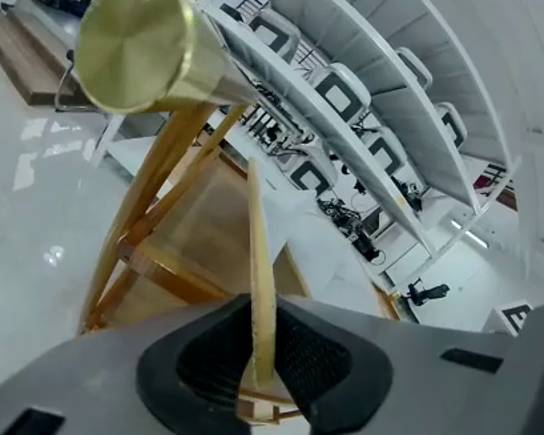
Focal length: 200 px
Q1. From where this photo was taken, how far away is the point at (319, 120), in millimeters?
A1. 1073 millimeters

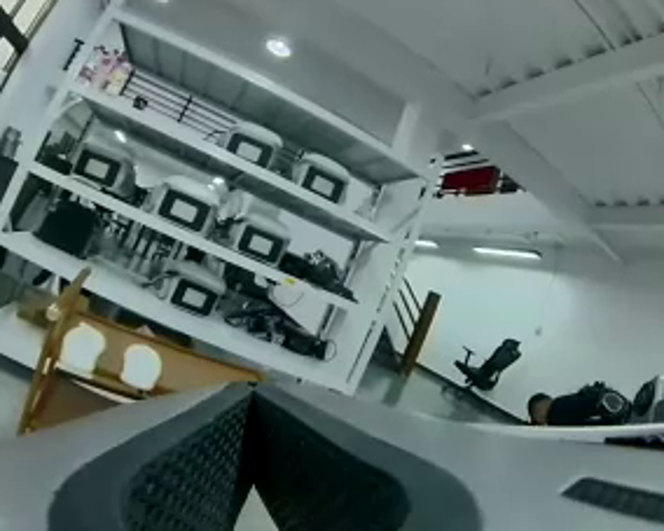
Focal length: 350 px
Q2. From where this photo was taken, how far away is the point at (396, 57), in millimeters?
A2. 2355 millimeters

